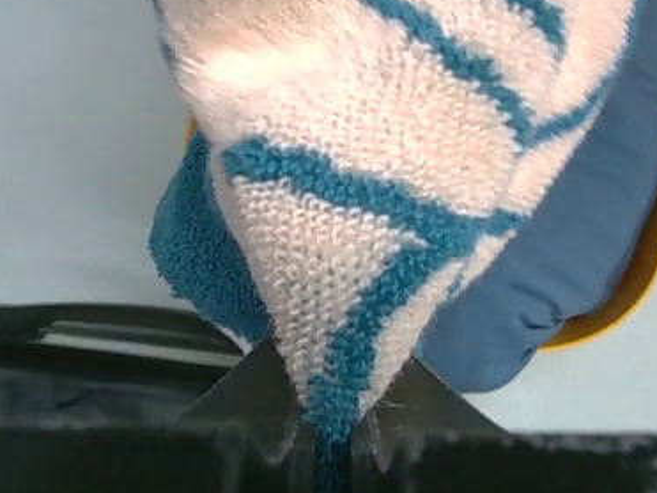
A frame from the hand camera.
What's the camera's distance to pixel (110,103)? I need it in mm. A rough figure will do. Spell it out. Four hundred fifty millimetres.
Which is farther from the spot the photo was taken from, pixel (418,231) or pixel (16,192)? Pixel (16,192).
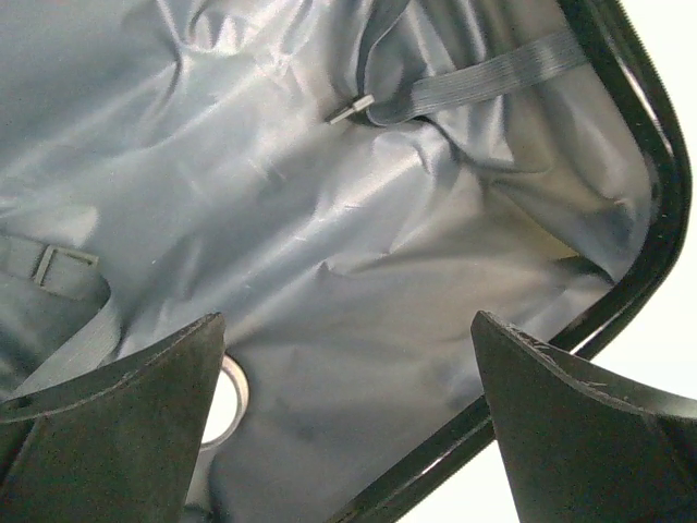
What's the camera's distance to pixel (514,39)? I need it in mm. A rough figure will do. Spell it out. Two hundred forty-nine millimetres.
Which is farther from the spot the photo was taken from, pixel (169,133) or pixel (667,143)? Pixel (169,133).
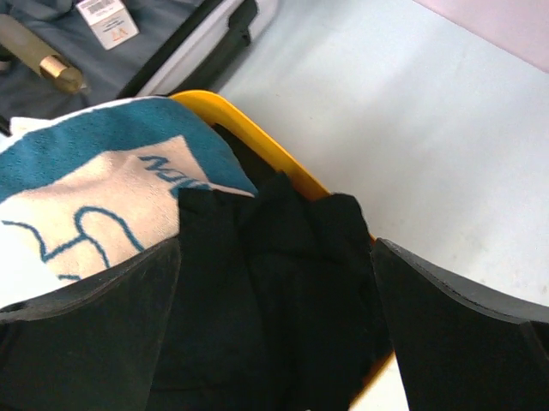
What's the camera's distance to pixel (486,274)? I need it in mm. A rough figure will do. Spell it out. Three hundred forty-six millimetres.
Which is farther from the spot the photo was taken from, pixel (394,324) or pixel (387,358)? Pixel (387,358).
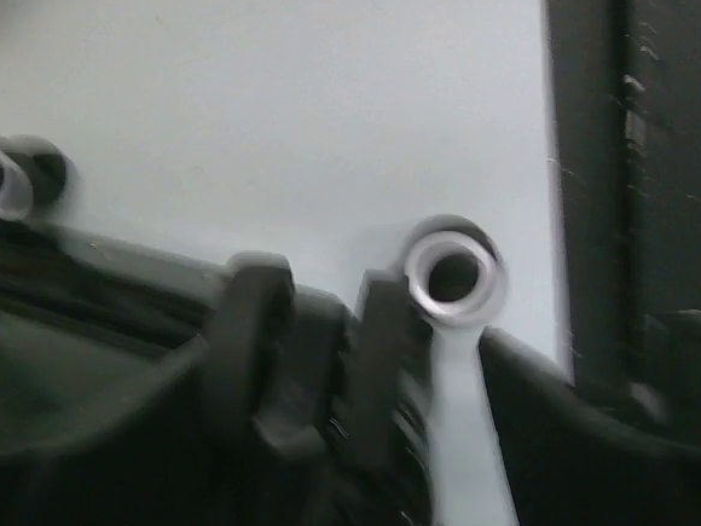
What's the camera's distance to pixel (125,24)? I need it in mm. A rough figure will do. Spell it out. Three hundred forty-six millimetres.
Which is farther from the spot the photo was taken from, pixel (601,58) or pixel (27,151)? Pixel (27,151).
